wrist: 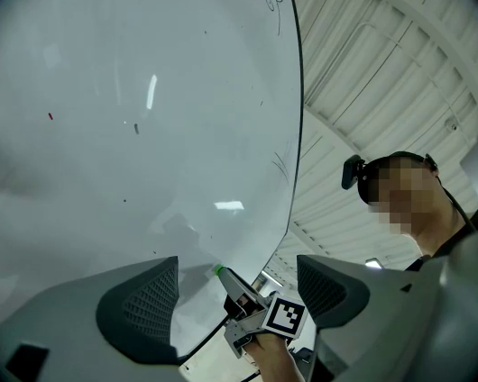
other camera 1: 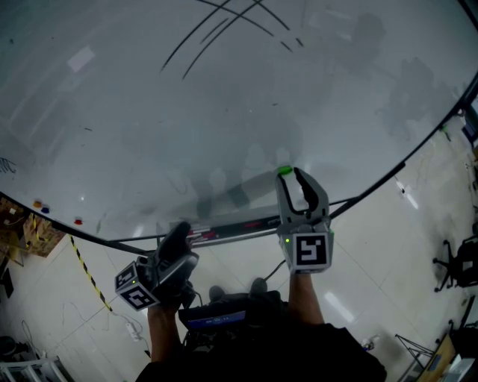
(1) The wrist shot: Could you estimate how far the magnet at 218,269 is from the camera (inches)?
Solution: 11.7
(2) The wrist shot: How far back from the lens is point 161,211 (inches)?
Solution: 5.7
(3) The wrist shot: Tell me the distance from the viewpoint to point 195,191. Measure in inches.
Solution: 7.0
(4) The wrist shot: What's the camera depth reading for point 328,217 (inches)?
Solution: 78.4
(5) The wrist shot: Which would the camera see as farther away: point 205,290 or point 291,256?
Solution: point 291,256
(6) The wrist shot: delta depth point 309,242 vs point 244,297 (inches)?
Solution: 89.5
